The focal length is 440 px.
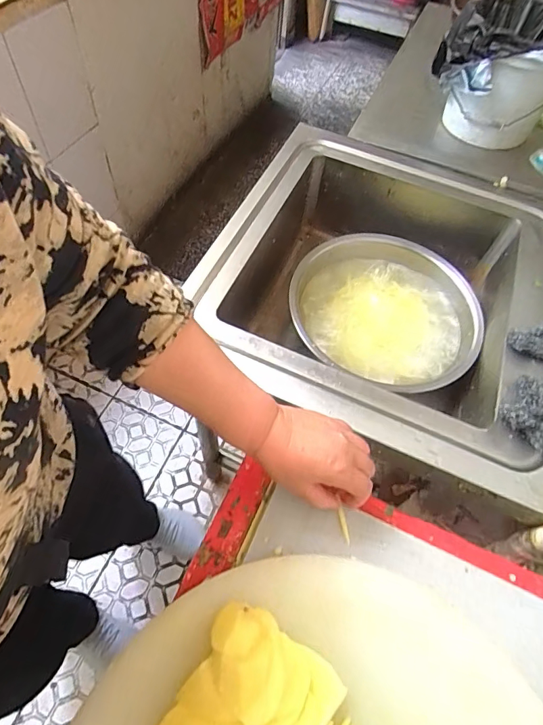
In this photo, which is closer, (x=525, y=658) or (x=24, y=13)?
(x=525, y=658)

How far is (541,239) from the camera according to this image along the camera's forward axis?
80.4 cm

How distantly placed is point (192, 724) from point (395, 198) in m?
0.856

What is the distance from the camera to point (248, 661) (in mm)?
362

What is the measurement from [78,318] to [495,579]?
0.455 m

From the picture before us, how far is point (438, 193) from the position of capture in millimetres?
836

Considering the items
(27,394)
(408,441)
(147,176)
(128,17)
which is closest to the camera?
(27,394)

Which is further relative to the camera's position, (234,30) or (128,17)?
(234,30)

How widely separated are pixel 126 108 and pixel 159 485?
47.17 inches

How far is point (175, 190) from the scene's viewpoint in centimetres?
168.3

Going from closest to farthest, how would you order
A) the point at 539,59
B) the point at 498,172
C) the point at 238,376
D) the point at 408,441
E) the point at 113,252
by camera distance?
the point at 113,252
the point at 238,376
the point at 408,441
the point at 539,59
the point at 498,172

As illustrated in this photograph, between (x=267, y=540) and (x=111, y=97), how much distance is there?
4.787ft

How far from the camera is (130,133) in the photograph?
56.41 inches

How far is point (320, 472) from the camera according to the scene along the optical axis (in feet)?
1.373

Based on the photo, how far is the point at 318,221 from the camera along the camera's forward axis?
0.986 meters

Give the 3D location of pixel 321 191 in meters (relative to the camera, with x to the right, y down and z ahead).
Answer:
(0.109, -0.374, 0.934)

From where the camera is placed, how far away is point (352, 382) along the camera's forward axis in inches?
24.12

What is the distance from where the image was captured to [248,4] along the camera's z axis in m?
1.617

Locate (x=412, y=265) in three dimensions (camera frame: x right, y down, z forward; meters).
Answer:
(0.290, -0.205, 0.903)

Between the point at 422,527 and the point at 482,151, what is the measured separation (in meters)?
0.796

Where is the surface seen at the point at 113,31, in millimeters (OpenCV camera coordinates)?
(-481, -1007, 1250)

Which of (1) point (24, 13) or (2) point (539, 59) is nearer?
(2) point (539, 59)

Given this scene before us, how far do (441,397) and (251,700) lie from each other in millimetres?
584
